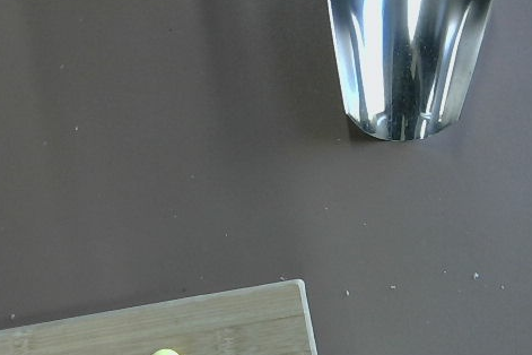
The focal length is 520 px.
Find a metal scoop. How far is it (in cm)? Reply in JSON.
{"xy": [409, 29], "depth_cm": 31.0}
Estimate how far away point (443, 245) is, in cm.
32.8
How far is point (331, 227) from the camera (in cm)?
33.4
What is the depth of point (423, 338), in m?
0.329
